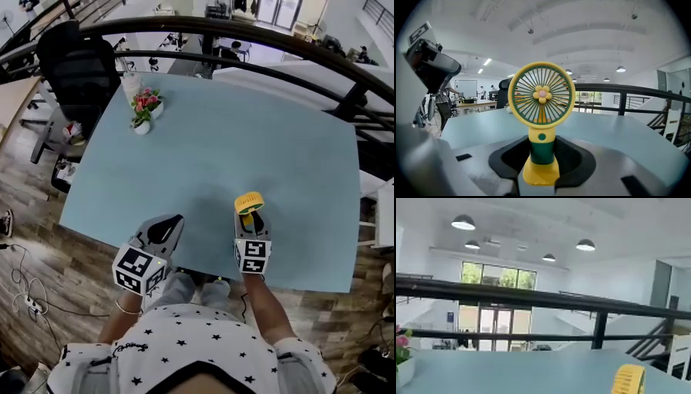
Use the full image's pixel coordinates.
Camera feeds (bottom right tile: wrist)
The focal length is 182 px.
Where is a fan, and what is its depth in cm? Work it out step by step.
Position in the image: (626, 383)
Endpoints: (613, 382), (644, 388)
Span in the image = sqrt((644 - 613)^2 + (388 - 382)^2) = 32 px
True span ≈ 4.5 cm
Depth = focal length * true span / span in the image = 182 * 4.5 / 32 = 25.6 cm
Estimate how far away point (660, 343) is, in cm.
373.7
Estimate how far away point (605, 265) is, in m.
5.82
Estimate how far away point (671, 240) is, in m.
3.95
